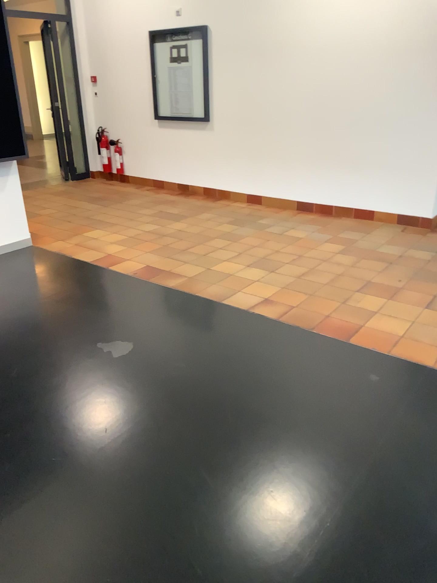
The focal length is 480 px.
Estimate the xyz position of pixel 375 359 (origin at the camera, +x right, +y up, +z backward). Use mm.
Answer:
(912, -431, -2783)

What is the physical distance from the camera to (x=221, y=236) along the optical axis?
16.4 ft

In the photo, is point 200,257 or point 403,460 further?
point 200,257

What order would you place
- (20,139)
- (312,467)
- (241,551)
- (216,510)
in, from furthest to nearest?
(20,139), (312,467), (216,510), (241,551)

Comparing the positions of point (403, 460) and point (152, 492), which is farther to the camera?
point (403, 460)

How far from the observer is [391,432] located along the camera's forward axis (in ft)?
7.20

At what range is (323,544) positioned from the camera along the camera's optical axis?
1680 millimetres

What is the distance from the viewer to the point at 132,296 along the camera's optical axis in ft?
12.0

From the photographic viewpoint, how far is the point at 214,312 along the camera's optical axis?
3.39m

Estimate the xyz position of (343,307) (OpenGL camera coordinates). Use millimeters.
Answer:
(897, -159, -3428)

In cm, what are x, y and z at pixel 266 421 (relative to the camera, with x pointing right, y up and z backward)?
(23, -65, -229)

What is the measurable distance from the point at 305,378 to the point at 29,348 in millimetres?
1664

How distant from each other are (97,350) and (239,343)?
0.86m

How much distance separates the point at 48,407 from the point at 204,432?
2.68 feet

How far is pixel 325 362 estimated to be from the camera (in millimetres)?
2775

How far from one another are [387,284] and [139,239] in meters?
2.47

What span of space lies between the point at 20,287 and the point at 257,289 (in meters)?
1.88

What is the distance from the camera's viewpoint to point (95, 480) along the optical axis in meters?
1.96

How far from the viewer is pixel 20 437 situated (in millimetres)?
2207

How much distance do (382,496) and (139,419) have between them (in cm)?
113

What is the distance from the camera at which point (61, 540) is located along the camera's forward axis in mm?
1708

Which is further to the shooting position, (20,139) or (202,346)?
(20,139)

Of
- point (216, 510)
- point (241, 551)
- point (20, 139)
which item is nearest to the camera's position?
point (241, 551)
